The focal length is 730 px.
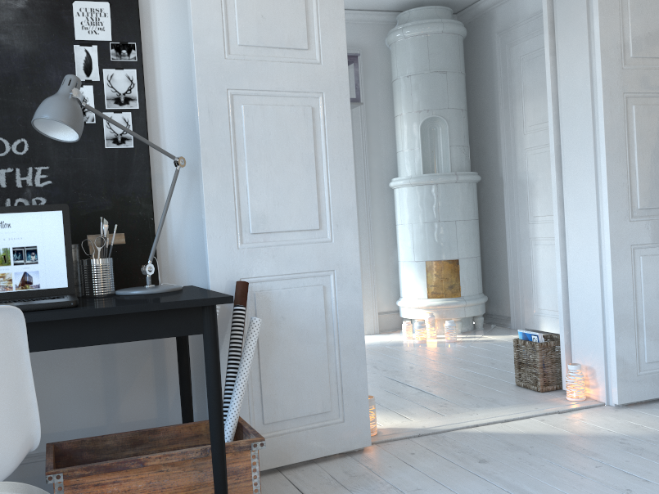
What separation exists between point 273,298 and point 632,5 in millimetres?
2235

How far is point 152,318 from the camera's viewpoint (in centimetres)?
207

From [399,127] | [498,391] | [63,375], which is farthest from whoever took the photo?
[399,127]

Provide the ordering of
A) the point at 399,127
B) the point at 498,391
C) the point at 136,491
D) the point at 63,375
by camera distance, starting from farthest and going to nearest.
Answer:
the point at 399,127 → the point at 498,391 → the point at 63,375 → the point at 136,491

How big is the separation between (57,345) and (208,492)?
2.23 feet

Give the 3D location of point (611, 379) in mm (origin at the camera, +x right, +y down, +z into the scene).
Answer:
(1353, 641, 3551)

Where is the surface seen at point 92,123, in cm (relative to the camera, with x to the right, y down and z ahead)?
(-87, -45, 265)

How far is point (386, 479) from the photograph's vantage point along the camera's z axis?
2676mm

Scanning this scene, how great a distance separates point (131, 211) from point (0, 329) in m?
1.28

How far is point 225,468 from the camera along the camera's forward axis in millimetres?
2139

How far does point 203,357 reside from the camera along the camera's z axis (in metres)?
2.85

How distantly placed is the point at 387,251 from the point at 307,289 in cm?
366

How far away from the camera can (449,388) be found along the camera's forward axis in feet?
13.4

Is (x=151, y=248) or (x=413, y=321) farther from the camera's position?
(x=413, y=321)

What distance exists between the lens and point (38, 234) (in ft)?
7.45

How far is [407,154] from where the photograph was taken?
243 inches

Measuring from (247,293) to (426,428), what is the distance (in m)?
1.15

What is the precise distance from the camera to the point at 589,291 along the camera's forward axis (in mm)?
3632

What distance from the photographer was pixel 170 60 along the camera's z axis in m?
2.81

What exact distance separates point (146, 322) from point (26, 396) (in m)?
0.53

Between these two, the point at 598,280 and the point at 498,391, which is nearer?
the point at 598,280

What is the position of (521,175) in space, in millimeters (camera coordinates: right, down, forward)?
(1560, -581, 5988)

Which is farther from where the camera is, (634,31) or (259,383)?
(634,31)
